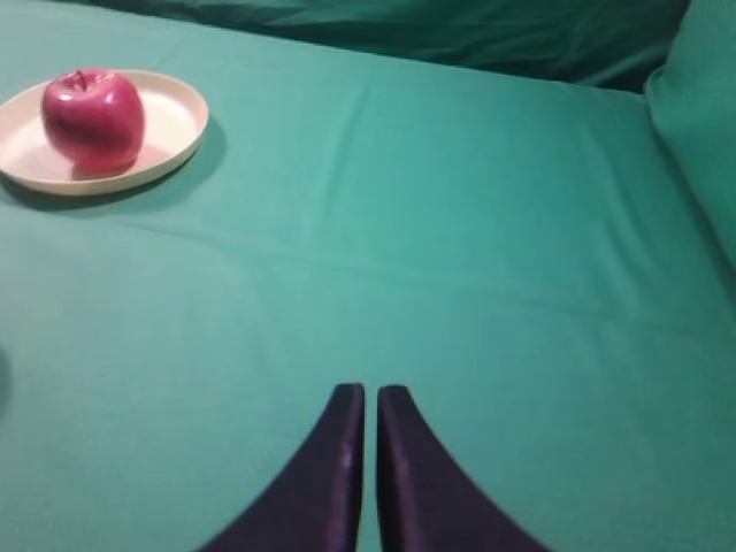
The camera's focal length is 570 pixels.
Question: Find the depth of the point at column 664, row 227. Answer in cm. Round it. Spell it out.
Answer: Forty-eight centimetres

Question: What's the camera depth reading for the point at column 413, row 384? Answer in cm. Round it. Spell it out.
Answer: Thirty-six centimetres

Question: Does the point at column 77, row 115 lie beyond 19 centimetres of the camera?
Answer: Yes

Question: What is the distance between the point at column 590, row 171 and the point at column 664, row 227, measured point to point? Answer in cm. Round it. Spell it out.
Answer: Nine centimetres

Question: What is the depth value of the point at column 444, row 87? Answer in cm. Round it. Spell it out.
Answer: Sixty-three centimetres

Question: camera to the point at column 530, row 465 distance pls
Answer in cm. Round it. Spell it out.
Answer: Thirty-two centimetres

